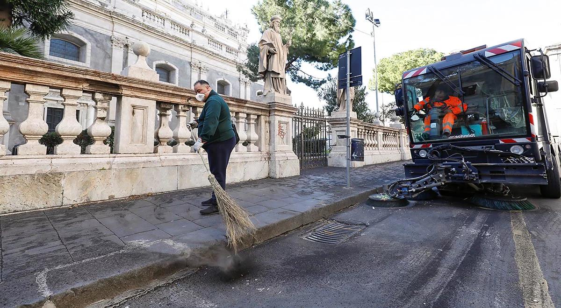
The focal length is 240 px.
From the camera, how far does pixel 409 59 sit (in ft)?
93.8

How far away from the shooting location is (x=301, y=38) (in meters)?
16.2

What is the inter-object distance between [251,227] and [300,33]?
16.1 m

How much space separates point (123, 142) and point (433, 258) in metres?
4.94

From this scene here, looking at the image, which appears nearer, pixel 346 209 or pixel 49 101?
pixel 346 209

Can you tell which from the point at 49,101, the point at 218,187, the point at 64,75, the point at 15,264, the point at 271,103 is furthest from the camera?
the point at 49,101

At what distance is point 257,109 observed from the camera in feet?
21.8

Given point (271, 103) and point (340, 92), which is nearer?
point (271, 103)

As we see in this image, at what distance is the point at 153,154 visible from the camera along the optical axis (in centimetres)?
473

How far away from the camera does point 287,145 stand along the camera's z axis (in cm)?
727

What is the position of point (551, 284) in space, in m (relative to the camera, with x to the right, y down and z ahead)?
(2.15, 1.03, 1.93)

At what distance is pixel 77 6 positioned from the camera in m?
15.7

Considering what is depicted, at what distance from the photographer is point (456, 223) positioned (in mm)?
3568

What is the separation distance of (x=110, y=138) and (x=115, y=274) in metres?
7.85

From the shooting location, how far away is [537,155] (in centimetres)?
384

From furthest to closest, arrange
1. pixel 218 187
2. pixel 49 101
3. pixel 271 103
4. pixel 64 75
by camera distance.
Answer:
pixel 49 101
pixel 271 103
pixel 64 75
pixel 218 187

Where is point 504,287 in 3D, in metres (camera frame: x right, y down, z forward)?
(1.74, 1.04, 1.89)

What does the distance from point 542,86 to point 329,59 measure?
14537 mm

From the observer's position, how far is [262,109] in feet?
22.3

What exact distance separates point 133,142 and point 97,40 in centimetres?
1728

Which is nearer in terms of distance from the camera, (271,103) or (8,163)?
(8,163)

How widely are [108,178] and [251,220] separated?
2688mm

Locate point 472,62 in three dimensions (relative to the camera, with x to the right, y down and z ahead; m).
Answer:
(3.47, -1.65, 4.42)
